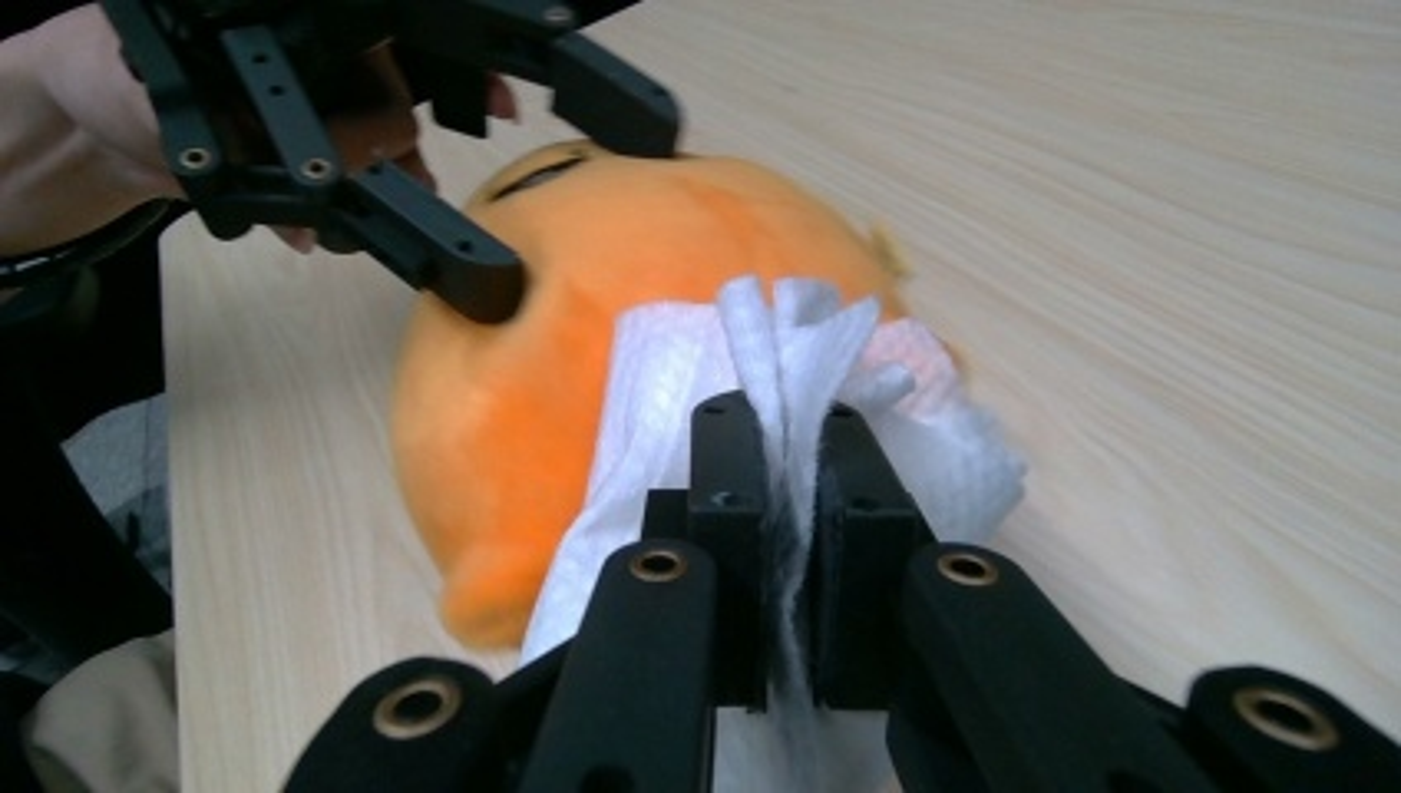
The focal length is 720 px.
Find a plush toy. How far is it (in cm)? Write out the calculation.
Pixel: (636, 232)
Opposite edges: (408, 493), (776, 177)
Size in pixels = √((776 - 408)² + (493 - 177)²) = 485 px
Actual size ≈ 10.8 cm
Distance from the camera = focal length × actual size / size in pixels = 720 × 10.8 / 485 = 16.0 cm
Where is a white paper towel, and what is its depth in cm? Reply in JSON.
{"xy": [801, 351], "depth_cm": 10.3}
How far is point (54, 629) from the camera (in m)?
0.37
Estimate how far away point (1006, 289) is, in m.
0.25
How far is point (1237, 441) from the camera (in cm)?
19.1
